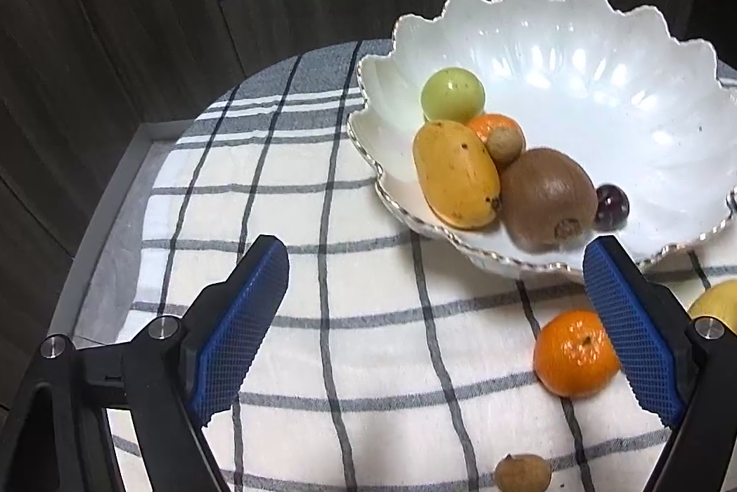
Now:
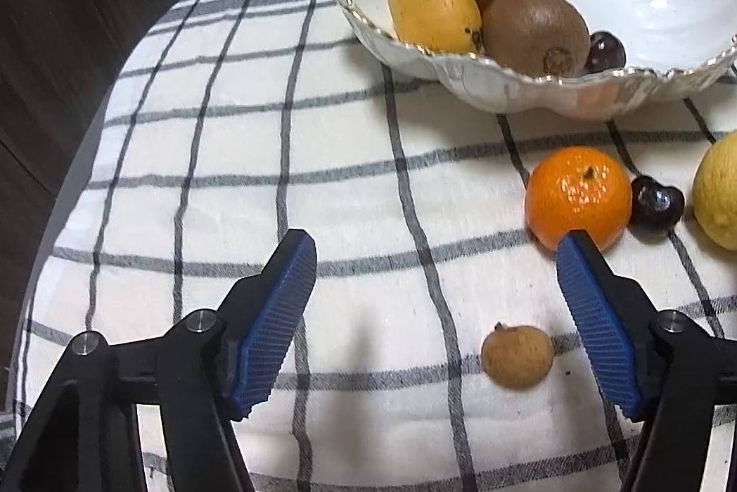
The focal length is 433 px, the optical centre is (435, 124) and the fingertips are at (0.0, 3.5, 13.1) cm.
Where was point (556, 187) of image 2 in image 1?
[559, 351]
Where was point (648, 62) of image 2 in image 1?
[649, 210]
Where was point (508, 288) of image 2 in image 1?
[518, 421]
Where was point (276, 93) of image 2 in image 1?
[310, 234]
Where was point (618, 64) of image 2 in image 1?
[622, 217]
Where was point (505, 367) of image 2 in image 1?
[513, 487]
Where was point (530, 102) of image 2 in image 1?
[541, 279]
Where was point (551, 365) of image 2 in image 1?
[549, 481]
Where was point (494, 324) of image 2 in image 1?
[505, 454]
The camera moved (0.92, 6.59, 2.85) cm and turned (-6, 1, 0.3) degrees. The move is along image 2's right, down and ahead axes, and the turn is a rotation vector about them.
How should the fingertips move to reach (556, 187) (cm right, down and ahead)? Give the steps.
In image 1: (559, 351)
Lens distortion: too large to triangulate
Depth ≈ 16.9 cm
Right of the camera ≈ 4.9 cm
Down from the camera ≈ 2.5 cm
From the fingertips = (right, down, depth) - fingertips = (4.9, 2.5, 16.9) - (0.0, 3.5, 13.1) = (4.9, -1.0, 3.8) cm
Would closing now pinch that exact spot? no
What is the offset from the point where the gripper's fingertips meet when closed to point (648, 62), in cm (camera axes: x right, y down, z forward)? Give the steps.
In image 1: (649, 210)
Lens distortion: too large to triangulate
Depth ≈ 24.7 cm
Right of the camera ≈ 13.4 cm
Down from the camera ≈ -3.9 cm
From the fingertips = (right, down, depth) - fingertips = (13.4, -3.9, 24.7) - (0.0, 3.5, 13.1) = (13.4, -7.4, 11.6) cm
Would closing now pinch that exact spot? no
